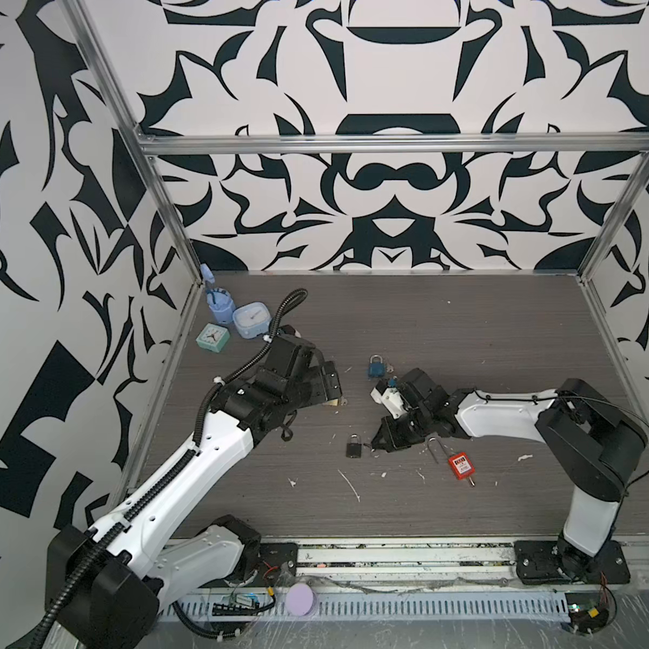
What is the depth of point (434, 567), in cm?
76.4
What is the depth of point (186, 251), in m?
1.19
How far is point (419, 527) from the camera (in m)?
0.80
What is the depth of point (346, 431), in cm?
92.1
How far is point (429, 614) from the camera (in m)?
0.71
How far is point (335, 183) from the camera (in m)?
1.07
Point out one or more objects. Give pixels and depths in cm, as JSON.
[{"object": "small black padlock", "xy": [354, 448], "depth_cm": 88.8}, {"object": "blue padlock", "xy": [376, 370], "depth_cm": 101.7}, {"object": "green small clock", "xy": [212, 337], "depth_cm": 105.7}, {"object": "green circuit board", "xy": [243, 604], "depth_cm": 71.7}, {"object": "blue pen holder", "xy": [222, 304], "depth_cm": 106.1}, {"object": "white cable duct", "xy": [178, 608], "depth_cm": 70.5}]
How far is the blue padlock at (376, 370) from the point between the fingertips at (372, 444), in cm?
19.4
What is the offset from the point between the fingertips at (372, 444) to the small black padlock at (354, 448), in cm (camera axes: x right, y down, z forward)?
-3.9, 0.8, 0.1
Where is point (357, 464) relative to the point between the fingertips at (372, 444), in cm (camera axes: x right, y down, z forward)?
-3.1, 4.0, -0.8
